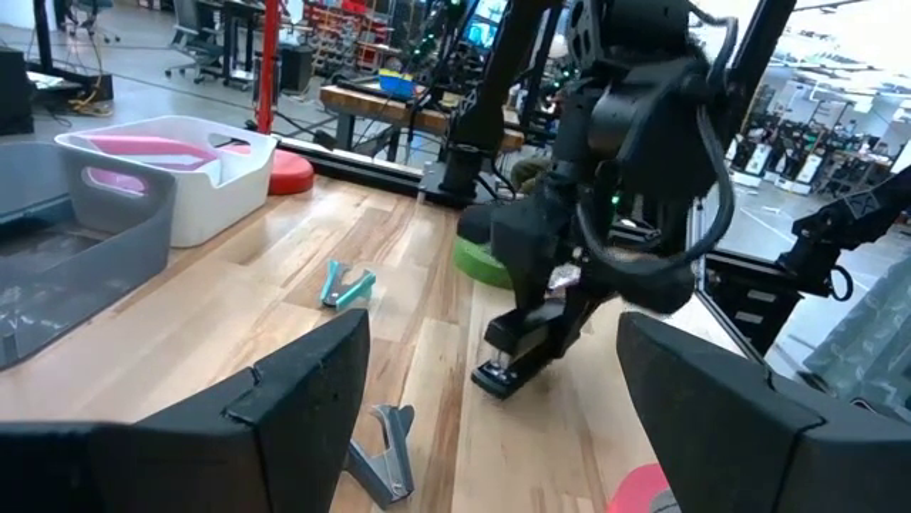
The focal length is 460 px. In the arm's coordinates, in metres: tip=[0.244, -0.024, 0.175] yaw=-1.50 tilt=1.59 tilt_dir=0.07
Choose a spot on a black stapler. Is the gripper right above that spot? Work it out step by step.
Black stapler: pixel (520, 344)
Going straight down, the gripper lands: below the image
Offset right in the image ≈ 0.060 m
Offset up in the image ≈ 0.201 m
Image right, in the arm's axes = (cos(yaw), sin(yaw)) = (cos(-1.50), sin(-1.50)) = (0.071, -0.997)
Image up, in the arm's axes = (-sin(yaw), cos(yaw)) = (0.997, 0.071)
Move = offset right × image right + offset up × image up = 0.060 × (0.071, -0.997) + 0.201 × (0.997, 0.071) = (0.205, -0.046) m
New position = tip + move = (0.244, -0.024) + (0.205, -0.046) = (0.449, -0.070) m
Distance to move = √(0.205² + (-0.046)²) = 0.210 m
Lined up (within 0.02 m)? 0.210 ≥ 0.02, so no
